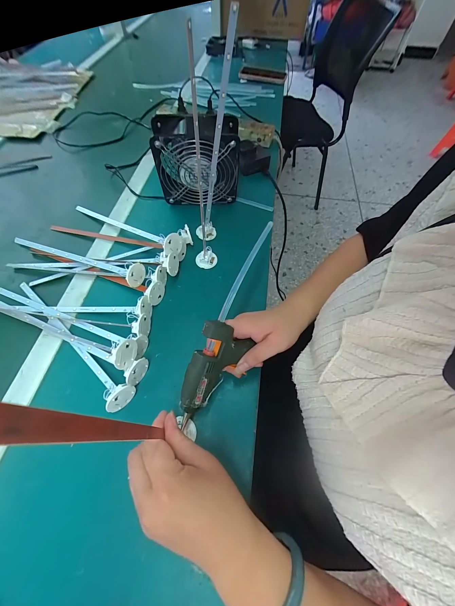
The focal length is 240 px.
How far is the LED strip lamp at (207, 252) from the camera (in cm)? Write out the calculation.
Edges: (191, 23), (202, 269)
Actual size ~ 32.2 cm
Apparent size = sqrt((202 - 191)**2 + (269 - 23)**2) = 246 px
Distance = focal length * actual size / apparent size = 240 * 32.2 / 246 = 31.4 cm
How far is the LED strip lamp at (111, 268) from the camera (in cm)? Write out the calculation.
Edges: (17, 244), (146, 271)
Actual size ~ 22.8 cm
Apparent size = sqrt((146 - 17)**2 + (271 - 244)**2) = 132 px
Distance = focal length * actual size / apparent size = 240 * 22.8 / 132 = 41.5 cm
